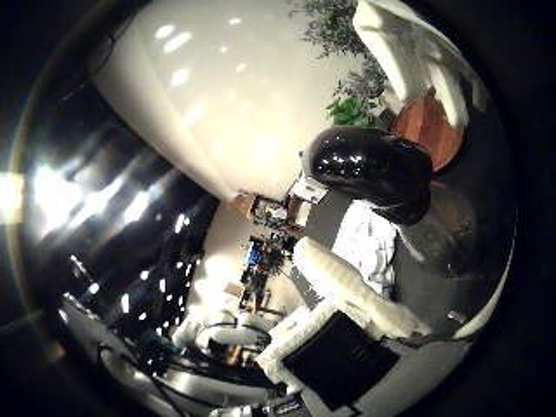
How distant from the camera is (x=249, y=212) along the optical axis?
100.14 inches

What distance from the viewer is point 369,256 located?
0.891 feet

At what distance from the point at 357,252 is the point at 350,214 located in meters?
0.15

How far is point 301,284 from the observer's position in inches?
25.60

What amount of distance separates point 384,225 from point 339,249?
0.719ft

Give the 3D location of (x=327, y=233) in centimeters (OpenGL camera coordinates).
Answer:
(24.9, -13.2, -62.3)

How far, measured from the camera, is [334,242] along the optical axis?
0.52 m

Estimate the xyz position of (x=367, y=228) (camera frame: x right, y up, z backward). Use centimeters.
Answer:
(24.6, -5.9, -31.4)

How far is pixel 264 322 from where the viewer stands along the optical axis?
1.610ft

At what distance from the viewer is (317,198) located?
0.89 m

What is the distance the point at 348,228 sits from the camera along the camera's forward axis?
42.6 centimetres

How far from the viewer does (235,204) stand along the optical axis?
262.2 cm

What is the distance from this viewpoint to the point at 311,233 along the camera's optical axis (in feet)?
2.68

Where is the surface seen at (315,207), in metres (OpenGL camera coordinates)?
(0.278, -0.004, -0.942)

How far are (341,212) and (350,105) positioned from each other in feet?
1.43
